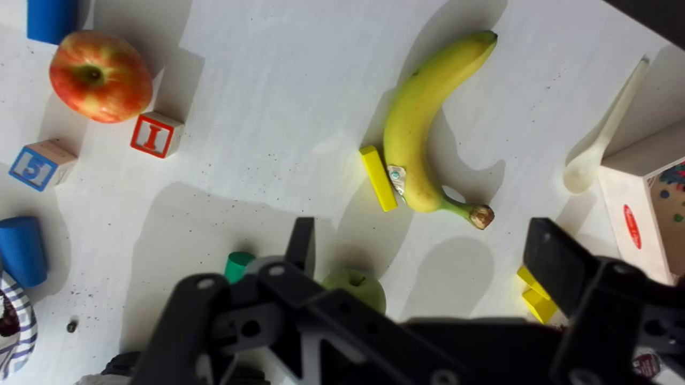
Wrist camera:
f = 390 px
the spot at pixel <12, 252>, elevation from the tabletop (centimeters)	2.8
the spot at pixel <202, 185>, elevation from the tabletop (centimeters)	0.0
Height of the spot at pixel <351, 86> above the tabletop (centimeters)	0.0
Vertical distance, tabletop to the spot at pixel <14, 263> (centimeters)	2.8
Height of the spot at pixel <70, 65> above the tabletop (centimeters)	5.5
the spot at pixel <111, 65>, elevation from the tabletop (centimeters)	5.3
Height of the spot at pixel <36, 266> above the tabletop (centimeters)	2.0
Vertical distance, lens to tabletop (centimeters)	37.8
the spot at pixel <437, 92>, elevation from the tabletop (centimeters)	3.4
